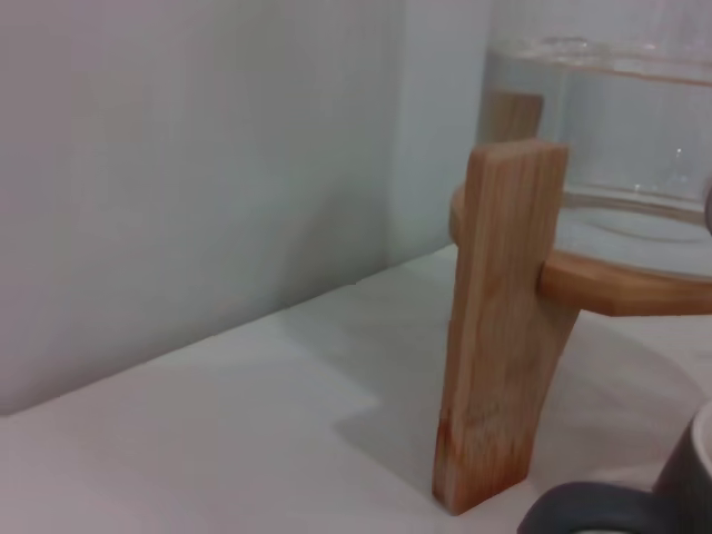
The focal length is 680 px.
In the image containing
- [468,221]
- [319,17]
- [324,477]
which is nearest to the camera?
[468,221]

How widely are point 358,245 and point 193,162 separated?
145 mm

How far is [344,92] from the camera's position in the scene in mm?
388

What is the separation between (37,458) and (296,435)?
0.106 meters

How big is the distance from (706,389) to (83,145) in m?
0.326

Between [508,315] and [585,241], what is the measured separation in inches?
1.64

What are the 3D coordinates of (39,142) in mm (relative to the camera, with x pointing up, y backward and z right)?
(52, -277, -125)

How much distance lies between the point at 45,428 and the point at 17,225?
8.8 centimetres

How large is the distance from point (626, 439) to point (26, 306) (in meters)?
0.276

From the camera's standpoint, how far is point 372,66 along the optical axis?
397 mm

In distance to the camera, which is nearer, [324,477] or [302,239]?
[324,477]

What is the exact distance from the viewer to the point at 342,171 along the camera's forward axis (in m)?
0.410

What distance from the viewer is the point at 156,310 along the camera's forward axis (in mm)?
351

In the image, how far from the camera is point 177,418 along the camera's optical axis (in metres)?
0.307

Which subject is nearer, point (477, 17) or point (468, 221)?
point (468, 221)

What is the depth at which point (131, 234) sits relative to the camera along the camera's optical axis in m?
0.324

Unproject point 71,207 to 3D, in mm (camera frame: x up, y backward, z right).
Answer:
(27, -298, -121)

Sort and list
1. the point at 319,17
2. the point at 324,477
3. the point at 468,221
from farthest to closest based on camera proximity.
the point at 319,17 → the point at 324,477 → the point at 468,221

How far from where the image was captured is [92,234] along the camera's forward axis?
0.310 meters

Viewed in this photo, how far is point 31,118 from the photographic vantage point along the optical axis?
0.890 feet

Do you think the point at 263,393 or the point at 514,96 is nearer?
the point at 514,96

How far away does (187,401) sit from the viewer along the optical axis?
0.318 meters

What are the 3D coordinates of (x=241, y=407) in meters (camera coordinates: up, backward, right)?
(-0.064, -0.317, -0.050)
